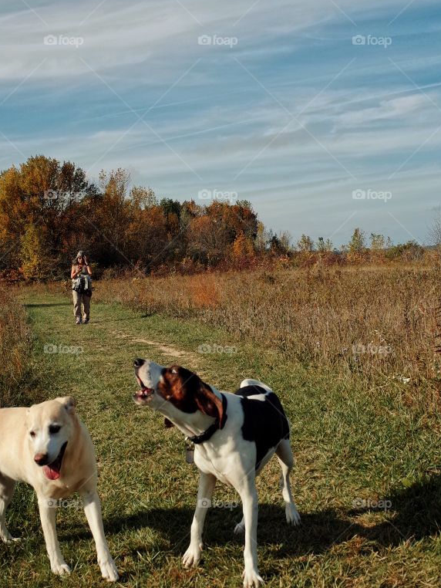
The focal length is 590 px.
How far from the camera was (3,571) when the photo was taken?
12.1 ft

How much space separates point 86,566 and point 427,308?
19.2ft

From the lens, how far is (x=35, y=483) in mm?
3538

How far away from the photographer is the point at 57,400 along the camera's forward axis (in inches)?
138

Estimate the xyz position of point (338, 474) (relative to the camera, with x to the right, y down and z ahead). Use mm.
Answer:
(997, 1533, 5038)

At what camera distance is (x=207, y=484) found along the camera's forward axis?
12.0ft

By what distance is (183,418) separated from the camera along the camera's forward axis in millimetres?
3374

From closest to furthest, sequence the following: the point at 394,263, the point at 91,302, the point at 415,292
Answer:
the point at 415,292 → the point at 394,263 → the point at 91,302

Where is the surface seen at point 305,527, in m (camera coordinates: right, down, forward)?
(0.59, 1.64, 4.14)

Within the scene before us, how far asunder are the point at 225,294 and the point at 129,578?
13518 millimetres

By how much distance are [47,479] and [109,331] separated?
38.8ft

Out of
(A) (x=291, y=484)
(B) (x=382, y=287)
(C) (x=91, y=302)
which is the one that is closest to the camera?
(A) (x=291, y=484)

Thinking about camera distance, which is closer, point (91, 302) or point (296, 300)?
point (296, 300)

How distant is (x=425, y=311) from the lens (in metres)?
8.00

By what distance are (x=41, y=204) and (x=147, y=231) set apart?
31.3 ft

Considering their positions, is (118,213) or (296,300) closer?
(296,300)

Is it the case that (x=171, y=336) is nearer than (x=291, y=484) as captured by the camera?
No

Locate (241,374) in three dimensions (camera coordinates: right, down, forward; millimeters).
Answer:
(314, 1214, 8885)

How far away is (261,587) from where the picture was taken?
3.35 meters

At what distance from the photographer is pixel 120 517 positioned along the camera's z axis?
4.51 meters

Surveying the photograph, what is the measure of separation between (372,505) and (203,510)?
1.45 meters

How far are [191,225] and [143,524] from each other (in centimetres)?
4565

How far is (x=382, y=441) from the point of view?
219 inches
